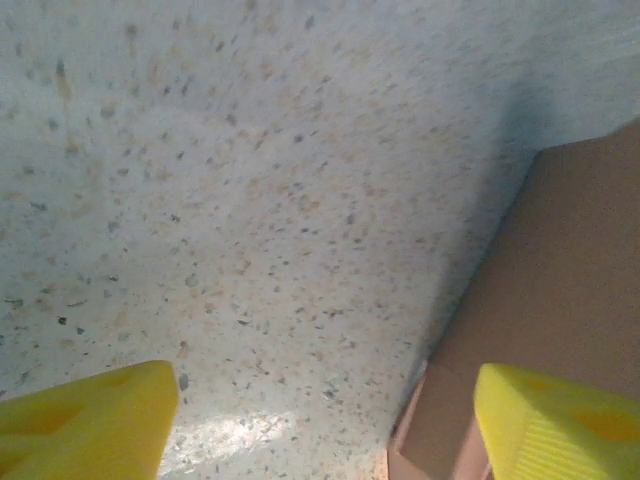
**Question:** how far away is pixel (161, 277) from the camera in this shot
In mm, please. Just the number.
**Answer:** 119

**Question:** how far away is the box at pixel (560, 290) from the camera in this shot
In mm, please. Just the number.
**Answer:** 160

**Question:** how far away is pixel (313, 402) from the camera in this shot
In mm, please. Just the number.
**Answer:** 159

